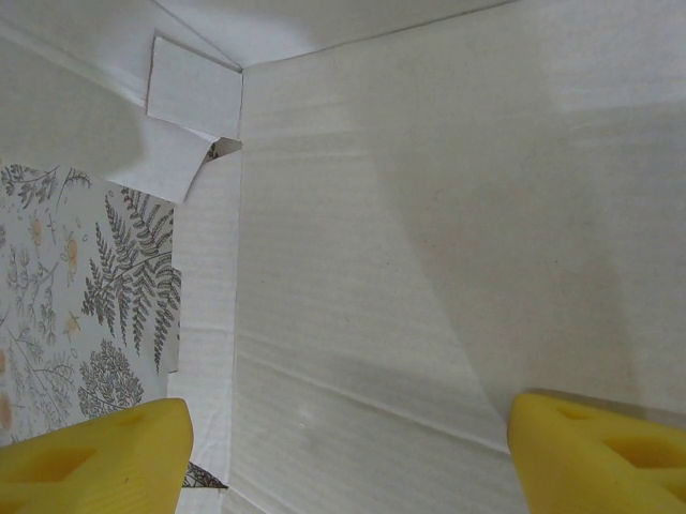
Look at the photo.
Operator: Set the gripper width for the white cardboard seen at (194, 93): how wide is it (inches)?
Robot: I'd put it at 1.2 inches.
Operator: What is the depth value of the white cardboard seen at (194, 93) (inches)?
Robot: I'd estimate 5.5 inches.
